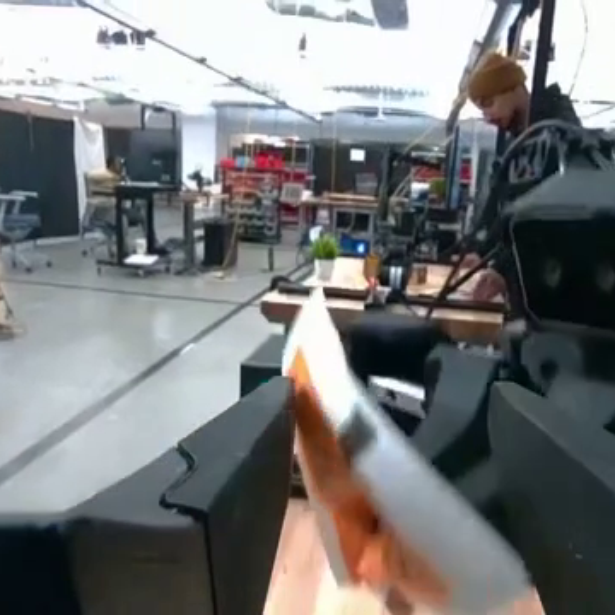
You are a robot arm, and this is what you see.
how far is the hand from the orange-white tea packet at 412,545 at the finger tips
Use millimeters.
Approx. 28 mm

